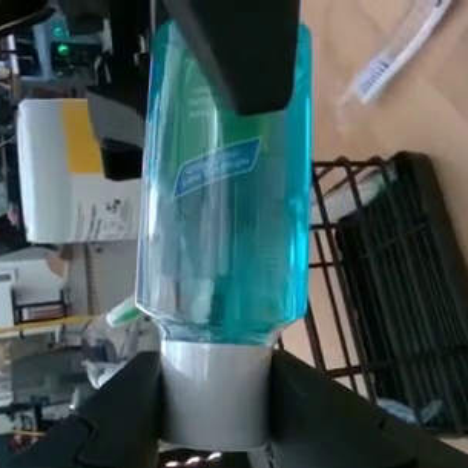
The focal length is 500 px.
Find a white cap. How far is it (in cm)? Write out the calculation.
Position in the image: (214, 373)
Opposite edges: (214, 450), (216, 344)
Apparent size = sqrt((216 - 214)^2 + (450 - 344)^2) = 106 px
Physical size ≈ 1.9 cm
Distance from the camera = focal length * physical size / apparent size = 500 * 1.9 / 106 = 9.0 cm
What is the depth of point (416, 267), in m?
0.271
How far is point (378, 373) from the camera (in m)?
0.299
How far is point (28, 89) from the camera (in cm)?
425.7
